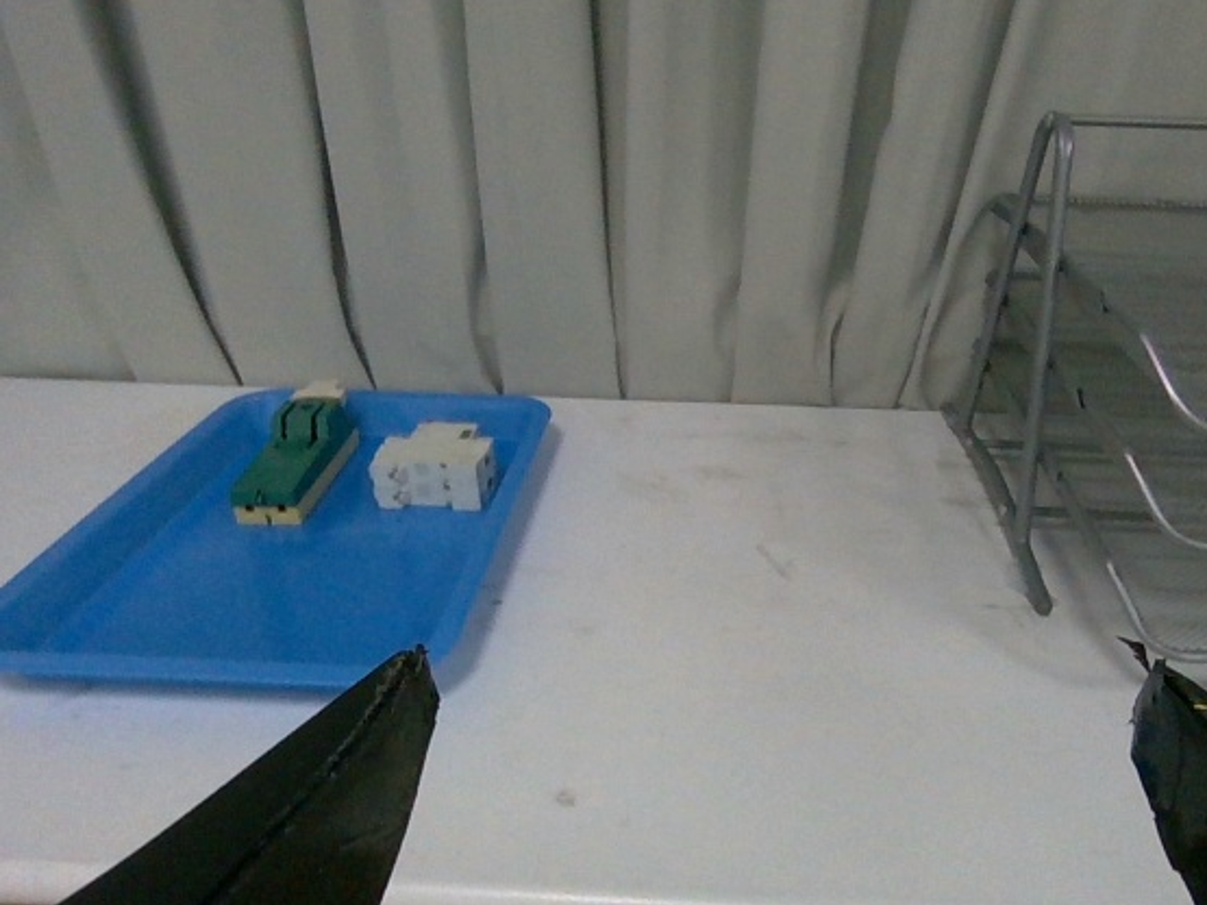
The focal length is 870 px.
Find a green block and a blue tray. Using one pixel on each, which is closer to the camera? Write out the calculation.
Green block: at (296, 466), depth: about 60.5 cm
Blue tray: at (194, 592), depth: about 53.0 cm
Comparison: 53.0 < 60.5
Closer: blue tray
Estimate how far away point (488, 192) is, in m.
0.65
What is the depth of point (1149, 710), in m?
0.10
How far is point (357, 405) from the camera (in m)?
0.71
